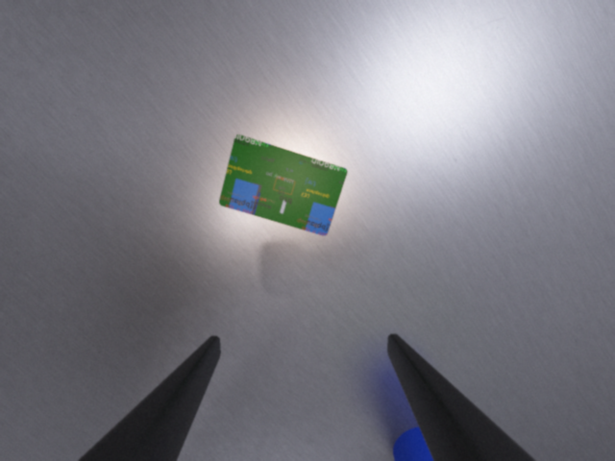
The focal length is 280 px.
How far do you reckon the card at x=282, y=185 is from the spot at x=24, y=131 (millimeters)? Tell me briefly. They're about 185 mm apart.
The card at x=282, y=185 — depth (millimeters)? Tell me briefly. Somewhere near 211 mm.
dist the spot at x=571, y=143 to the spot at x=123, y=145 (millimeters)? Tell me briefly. It's about 330 mm.
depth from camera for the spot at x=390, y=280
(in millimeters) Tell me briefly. That's 229 mm.
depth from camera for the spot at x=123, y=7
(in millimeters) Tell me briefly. Approximately 186 mm.
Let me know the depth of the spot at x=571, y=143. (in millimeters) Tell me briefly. 211 mm from the camera.
